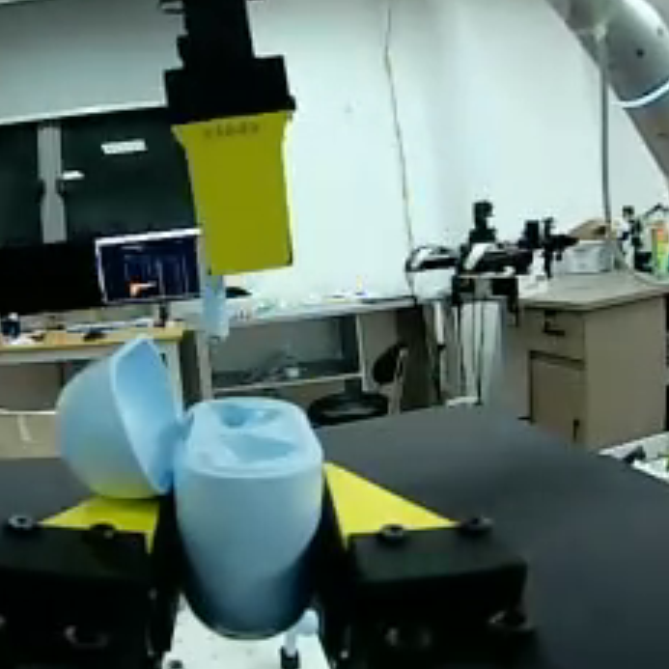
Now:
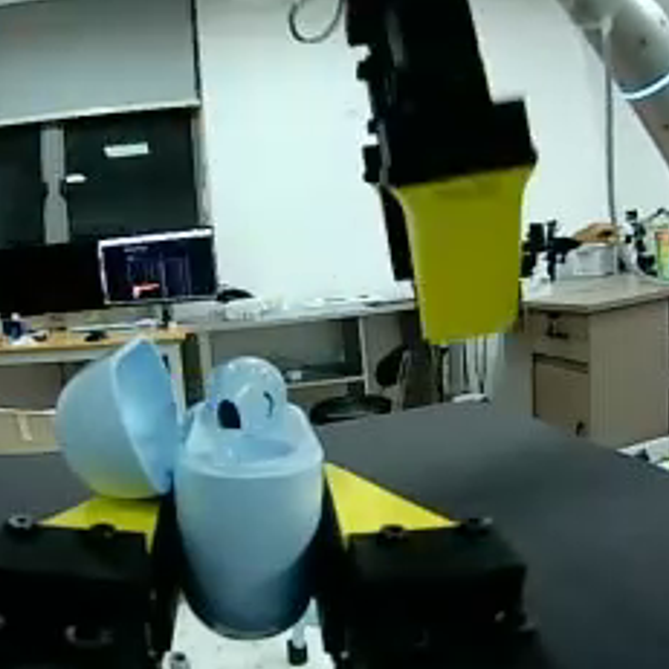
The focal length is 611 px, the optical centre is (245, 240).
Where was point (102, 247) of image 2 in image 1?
[99, 246]
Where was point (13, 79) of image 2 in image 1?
[8, 79]
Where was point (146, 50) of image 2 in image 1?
[140, 49]
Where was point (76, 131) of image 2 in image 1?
[72, 130]
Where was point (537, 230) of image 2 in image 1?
[533, 227]
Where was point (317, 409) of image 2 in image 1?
[315, 407]
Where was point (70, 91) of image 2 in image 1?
[65, 90]
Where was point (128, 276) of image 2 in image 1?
[126, 275]
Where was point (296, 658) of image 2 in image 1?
[289, 666]
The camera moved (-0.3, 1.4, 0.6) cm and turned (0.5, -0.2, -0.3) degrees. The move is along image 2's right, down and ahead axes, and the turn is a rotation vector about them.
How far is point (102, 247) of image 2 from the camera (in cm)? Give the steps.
In image 1: (99, 246)
Lens distortion: small
With the camera's turn undone = (99, 246) rotated by (-0.5, 0.2, 0.3) degrees = (101, 251)
Shift in y = 251 - 247 = 4 px, too small to triangulate
Depth by eye ~ 267.5 cm
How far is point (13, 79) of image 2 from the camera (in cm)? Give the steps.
In image 1: (8, 79)
Lens distortion: too large to triangulate
Depth by eye ~ 305.2 cm
